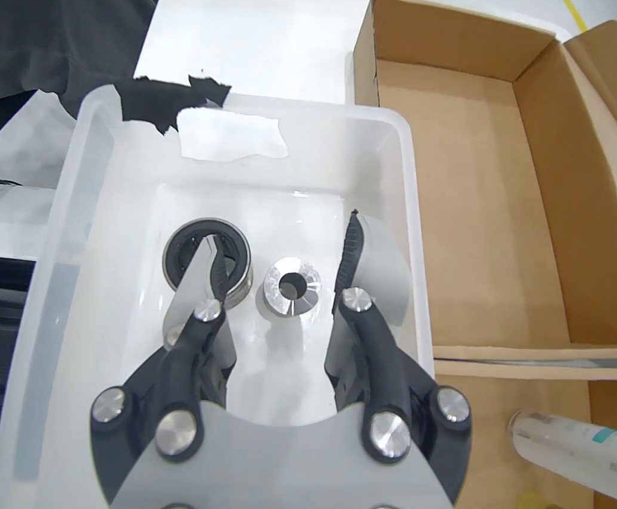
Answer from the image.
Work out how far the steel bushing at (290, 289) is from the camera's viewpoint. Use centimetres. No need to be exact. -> That's 20 cm.
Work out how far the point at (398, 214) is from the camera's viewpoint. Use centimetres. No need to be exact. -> That's 17 cm.
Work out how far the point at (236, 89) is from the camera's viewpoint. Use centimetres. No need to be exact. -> That's 28 cm.
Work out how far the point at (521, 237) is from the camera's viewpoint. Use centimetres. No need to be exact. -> That's 28 cm.
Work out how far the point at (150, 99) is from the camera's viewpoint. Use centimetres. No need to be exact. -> That's 16 cm.
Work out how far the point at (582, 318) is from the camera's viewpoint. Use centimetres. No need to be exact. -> That's 25 cm.
